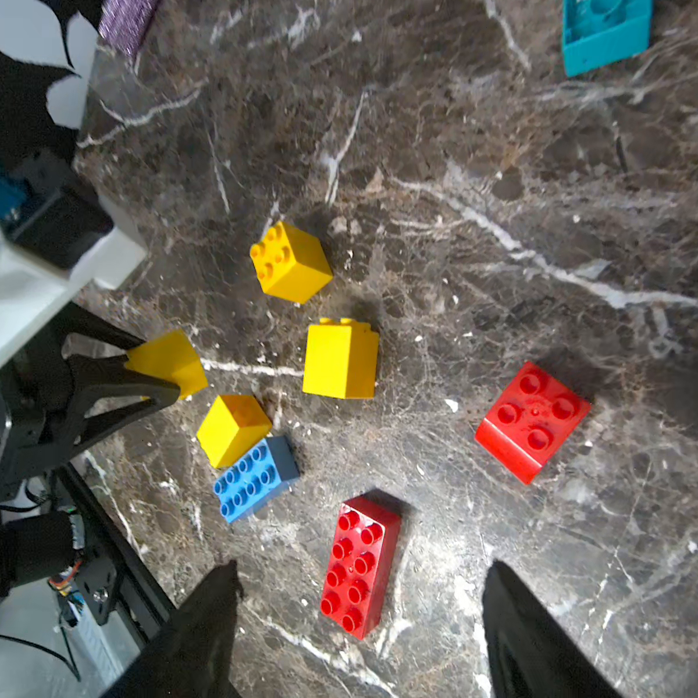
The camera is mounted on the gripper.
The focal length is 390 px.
How much does the wrist need to advance for the fingertips to be even with the yellow lego brick at (290, 263) in centimeters? Tell me briefly. 18 cm ahead.
How much does the wrist need to advance for the fingertips to be even with the blue brick at (263, 473) in centimeters? Tell me briefly. 14 cm ahead.
to point at the yellow lego brick at (290, 263) how must the gripper move in left right and up down
Answer in centimeters. Answer in a sentence. Translate 4 cm left and 3 cm up.
Operator question: is the blue brick at (263, 473) to the gripper's left in this view? Reply YES or NO. YES
